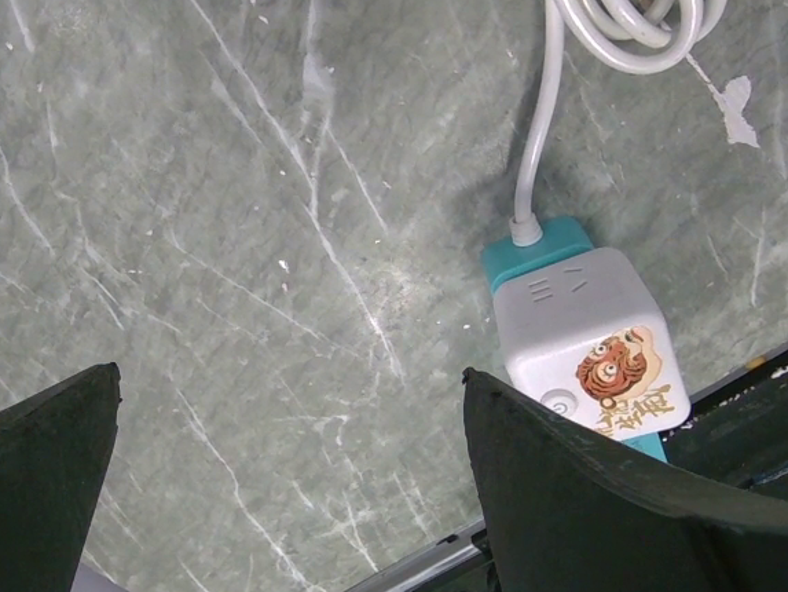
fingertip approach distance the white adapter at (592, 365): 4 cm
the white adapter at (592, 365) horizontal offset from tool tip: 11 cm right
